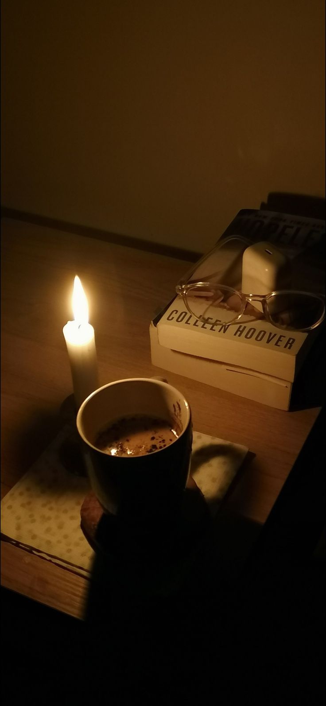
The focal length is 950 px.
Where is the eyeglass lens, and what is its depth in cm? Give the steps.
Position in the image: (215, 304)
Opposite edges: (187, 298), (242, 308)
Size in the image = √((242 − 187)² + (308 − 298)²) = 56 px
True size ≈ 5.1 cm
Depth = focal length × true size ÷ size in the image = 950 × 5.1 ÷ 56 = 86.5 cm
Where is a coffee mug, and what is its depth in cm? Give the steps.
Position in the image: (145, 472)
Opposite edges: (128, 379), (147, 530)
Size in the image = √((147 − 128)² + (530 − 379)²) = 152 px
True size ≈ 10.8 cm
Depth = focal length × true size ÷ size in the image = 950 × 10.8 ÷ 152 = 67.5 cm
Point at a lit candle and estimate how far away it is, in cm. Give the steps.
Position in the image: (80, 347)
Opposite edges: (76, 276), (79, 406)
Size in the image = √((79 − 76)² + (406 − 276)²) = 130 px
True size ≈ 10.3 cm
Depth = focal length × true size ÷ size in the image = 950 × 10.3 ÷ 130 = 75.3 cm
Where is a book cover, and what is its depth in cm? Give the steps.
Position in the image: (223, 375)
Opposite edges: (151, 350), (289, 398)
Size in the image = √((289 − 151)² + (398 − 350)²) = 146 px
True size ≈ 13.0 cm
Depth = focal length × true size ÷ size in the image = 950 × 13.0 ÷ 146 = 84.6 cm
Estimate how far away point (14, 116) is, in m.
1.082
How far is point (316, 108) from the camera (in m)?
0.901
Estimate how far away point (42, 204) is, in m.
1.132
